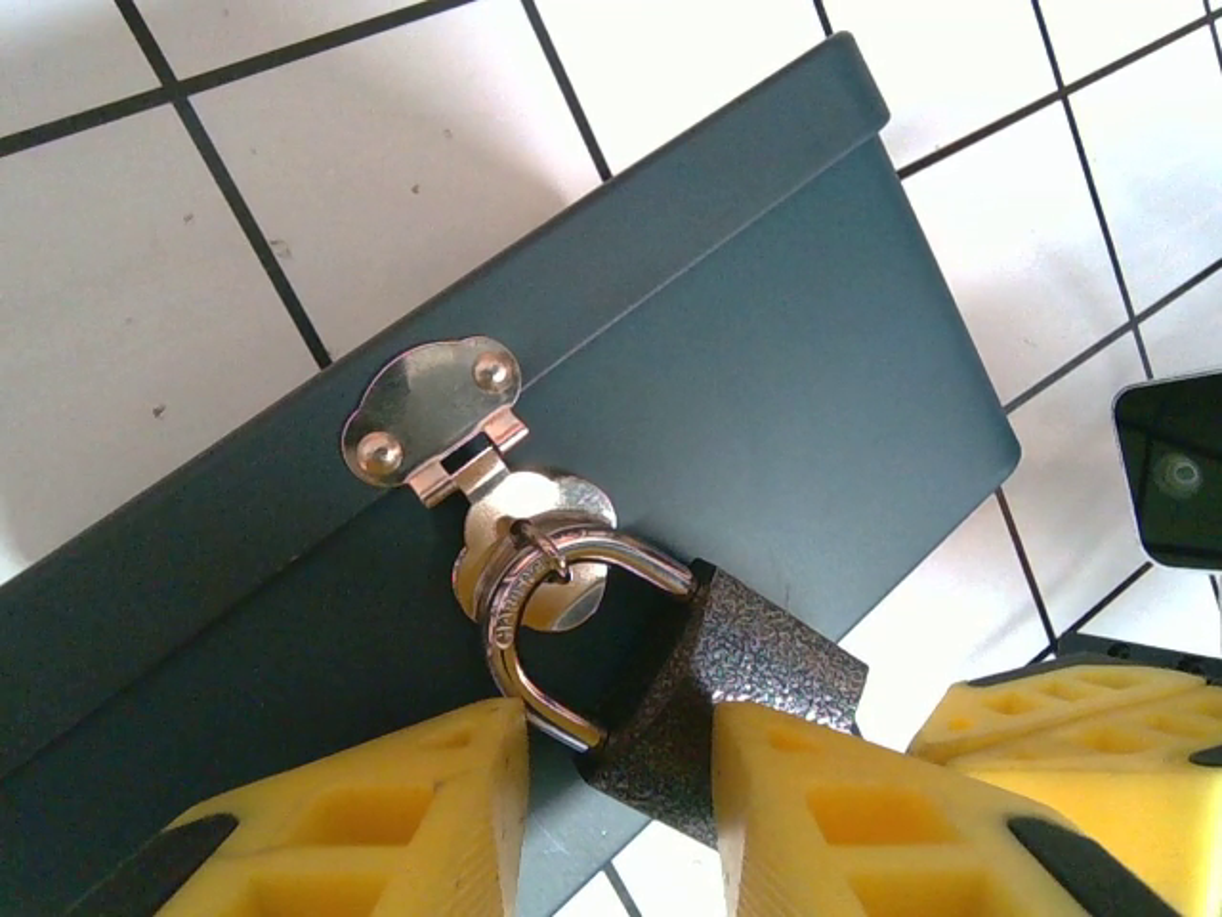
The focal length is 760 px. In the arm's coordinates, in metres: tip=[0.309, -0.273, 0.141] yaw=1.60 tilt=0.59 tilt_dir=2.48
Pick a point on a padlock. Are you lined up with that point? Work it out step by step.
Padlock: at (749, 684)
Going straight down, the gripper lands at: (618, 738)
Offset right in the picture: about 0.014 m
Offset up in the picture: about 0.006 m
Picture right, in the arm's axes = (cos(yaw), sin(yaw)) = (cos(1.60), sin(1.60)) = (-0.029, 1.000)
Picture up, in the arm's axes = (-sin(yaw), cos(yaw)) = (-1.000, -0.029)
Move = offset right * picture right + offset up * picture up = 0.014 * (-0.029, 1.000) + 0.006 * (-1.000, -0.029) = (-0.006, 0.014) m
Target = tip + move = (0.309, -0.273) + (-0.006, 0.014) = (0.303, -0.259) m
Distance to move = sqrt((-0.006)^2 + 0.014^2) = 0.015 m
Lined up (within 0.02 m)? 0.015 < 0.02, so yes
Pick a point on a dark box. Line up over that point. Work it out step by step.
Dark box: at (764, 344)
Going straight down, the gripper lands at: (618, 738)
Offset right in the picture: about 0.024 m
Offset up in the picture: about 0.050 m
Picture right, in the arm's axes = (cos(yaw), sin(yaw)) = (cos(1.60), sin(1.60)) = (-0.029, 1.000)
Picture up, in the arm's axes = (-sin(yaw), cos(yaw)) = (-1.000, -0.029)
Move = offset right * picture right + offset up * picture up = 0.024 * (-0.029, 1.000) + 0.050 * (-1.000, -0.029) = (-0.051, 0.023) m
Target = tip + move = (0.309, -0.273) + (-0.051, 0.023) = (0.258, -0.250) m
Distance to move = sqrt((-0.051)^2 + 0.023^2) = 0.056 m
Lined up already (within 0.02 m)? 0.056 >= 0.02, so no
